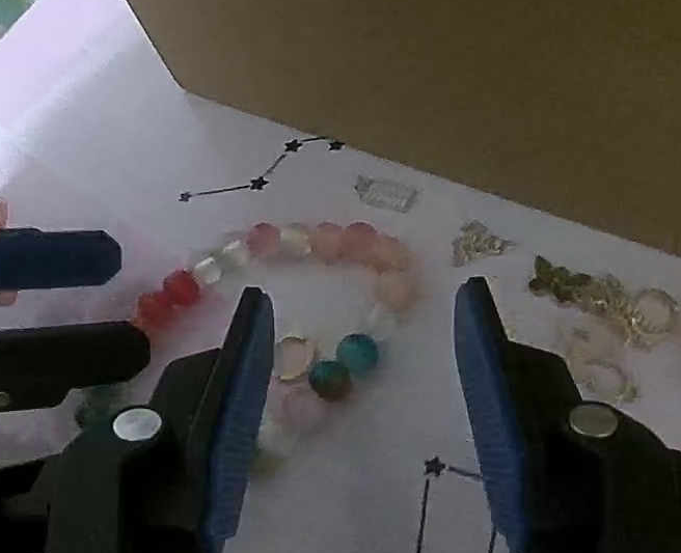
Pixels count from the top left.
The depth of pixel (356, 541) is 13.5 centimeters.
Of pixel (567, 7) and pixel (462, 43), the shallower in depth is pixel (567, 7).
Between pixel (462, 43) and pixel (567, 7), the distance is 2.8 centimeters.
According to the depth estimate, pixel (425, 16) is 11.9 centimeters from the camera.
